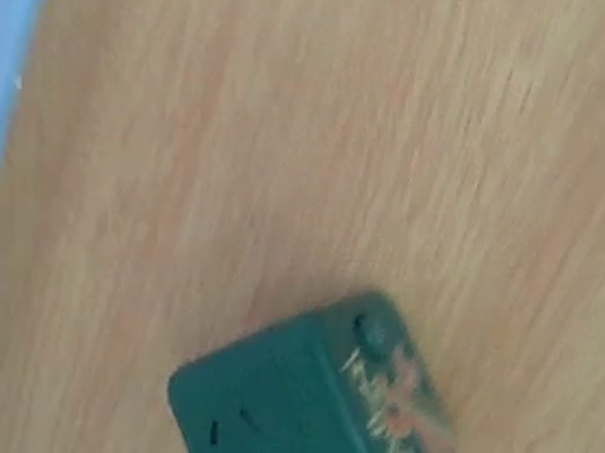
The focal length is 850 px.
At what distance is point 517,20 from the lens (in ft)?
0.810

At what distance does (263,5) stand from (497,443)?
0.158 metres

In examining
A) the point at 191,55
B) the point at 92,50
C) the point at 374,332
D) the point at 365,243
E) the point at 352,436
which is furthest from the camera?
the point at 92,50

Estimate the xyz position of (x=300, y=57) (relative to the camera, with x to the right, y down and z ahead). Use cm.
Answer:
(-0.1, -5.6, 28.1)

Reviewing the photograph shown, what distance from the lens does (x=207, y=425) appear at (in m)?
0.241

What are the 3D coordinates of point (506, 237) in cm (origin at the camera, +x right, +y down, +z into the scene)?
(5.8, 0.3, 25.4)

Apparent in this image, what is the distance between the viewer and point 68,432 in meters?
0.347

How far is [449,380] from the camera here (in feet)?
0.873

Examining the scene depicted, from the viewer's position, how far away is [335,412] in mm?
221

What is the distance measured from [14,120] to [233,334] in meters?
0.136

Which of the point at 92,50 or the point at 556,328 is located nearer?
the point at 556,328

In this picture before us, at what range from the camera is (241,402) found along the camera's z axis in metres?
0.234

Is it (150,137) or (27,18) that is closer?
(150,137)

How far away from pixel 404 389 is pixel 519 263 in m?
0.049

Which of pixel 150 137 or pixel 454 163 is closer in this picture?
pixel 454 163

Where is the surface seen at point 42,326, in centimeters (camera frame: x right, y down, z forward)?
(-11.0, 4.2, 34.9)

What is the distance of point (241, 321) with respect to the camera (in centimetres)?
30.1

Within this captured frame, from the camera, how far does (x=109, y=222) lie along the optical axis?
1.071 feet

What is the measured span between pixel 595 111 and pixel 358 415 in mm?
104

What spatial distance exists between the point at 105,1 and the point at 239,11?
0.062 m

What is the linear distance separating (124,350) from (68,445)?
0.181 ft

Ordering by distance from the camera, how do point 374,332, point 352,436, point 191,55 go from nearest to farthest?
point 352,436
point 374,332
point 191,55

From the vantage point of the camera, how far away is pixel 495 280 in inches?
10.09
